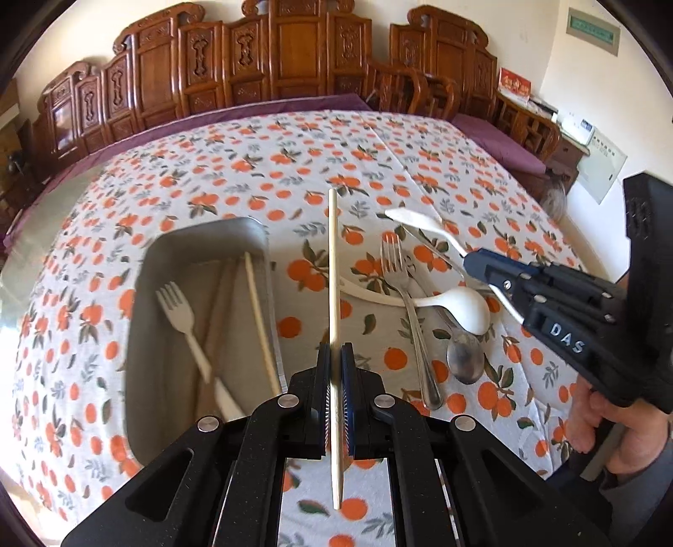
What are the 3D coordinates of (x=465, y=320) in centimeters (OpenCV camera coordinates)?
(11.7, 3.1, 21.4)

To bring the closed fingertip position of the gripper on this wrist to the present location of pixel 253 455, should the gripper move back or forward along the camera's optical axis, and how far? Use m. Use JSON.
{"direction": "back", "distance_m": 0.078}

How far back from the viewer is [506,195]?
39.4 cm

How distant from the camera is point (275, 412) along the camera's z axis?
71mm

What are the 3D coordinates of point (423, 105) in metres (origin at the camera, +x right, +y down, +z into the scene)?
(0.273, -0.567, 0.634)

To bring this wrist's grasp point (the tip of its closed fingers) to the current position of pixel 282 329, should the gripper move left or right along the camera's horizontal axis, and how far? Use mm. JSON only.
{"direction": "left", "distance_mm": 47}

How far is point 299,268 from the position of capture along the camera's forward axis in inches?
10.30

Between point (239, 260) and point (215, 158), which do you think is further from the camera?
point (215, 158)

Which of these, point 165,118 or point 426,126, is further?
point 165,118

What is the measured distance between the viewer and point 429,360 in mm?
213

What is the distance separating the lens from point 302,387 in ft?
0.297

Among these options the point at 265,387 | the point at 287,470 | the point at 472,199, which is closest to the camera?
the point at 287,470

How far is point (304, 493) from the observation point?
14.5 cm

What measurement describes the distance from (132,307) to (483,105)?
1753 mm

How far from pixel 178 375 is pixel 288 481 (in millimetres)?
128

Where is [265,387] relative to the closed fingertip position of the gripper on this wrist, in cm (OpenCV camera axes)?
(-5.7, 4.6, 6.1)

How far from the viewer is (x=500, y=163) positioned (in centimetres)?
77.8

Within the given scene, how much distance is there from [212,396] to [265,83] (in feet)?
4.180

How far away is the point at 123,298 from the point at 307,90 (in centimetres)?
120.0

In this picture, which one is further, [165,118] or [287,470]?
[165,118]

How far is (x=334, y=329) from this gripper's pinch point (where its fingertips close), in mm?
15

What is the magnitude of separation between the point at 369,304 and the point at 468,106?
1526 millimetres

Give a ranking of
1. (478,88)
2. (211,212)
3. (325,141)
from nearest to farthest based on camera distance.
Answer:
(211,212), (325,141), (478,88)

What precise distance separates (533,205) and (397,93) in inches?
25.81

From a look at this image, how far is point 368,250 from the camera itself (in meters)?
0.281

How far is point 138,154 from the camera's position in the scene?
43.7 cm

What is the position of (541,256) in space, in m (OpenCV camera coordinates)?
(0.320, -0.047, 0.308)
